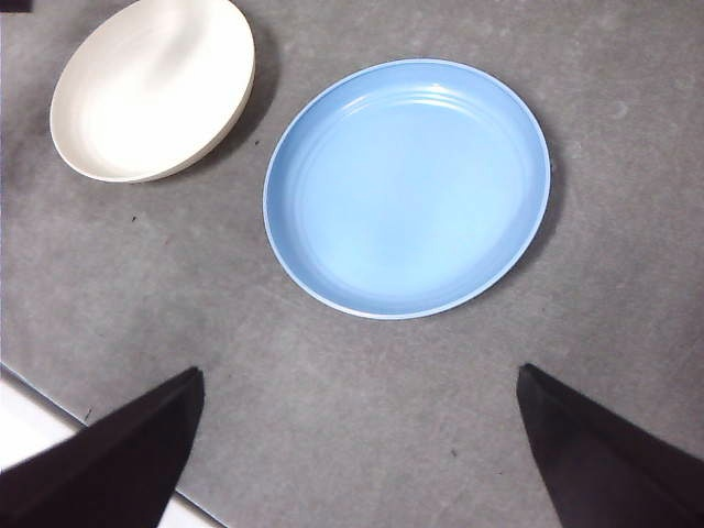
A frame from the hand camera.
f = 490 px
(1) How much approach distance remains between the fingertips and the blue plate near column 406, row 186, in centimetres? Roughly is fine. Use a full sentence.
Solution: Along where the gripper points, the separation between its tips and the blue plate near column 406, row 186 is 25 centimetres.
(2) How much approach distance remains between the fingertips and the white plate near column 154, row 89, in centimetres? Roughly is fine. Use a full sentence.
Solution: Along where the gripper points, the separation between its tips and the white plate near column 154, row 89 is 38 centimetres.
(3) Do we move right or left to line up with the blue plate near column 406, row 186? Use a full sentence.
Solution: The side of the gripper that the blue plate near column 406, row 186 is on is the right.
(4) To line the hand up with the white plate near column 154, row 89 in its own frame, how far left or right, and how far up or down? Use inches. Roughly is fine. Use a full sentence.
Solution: The sideways and vertical offset from the gripper's axis to the white plate near column 154, row 89 is 7 inches left and 2 inches up.
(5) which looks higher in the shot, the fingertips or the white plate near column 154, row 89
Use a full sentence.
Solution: In the shot, the white plate near column 154, row 89 appears higher than the fingertips.
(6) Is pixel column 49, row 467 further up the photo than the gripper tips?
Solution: No.
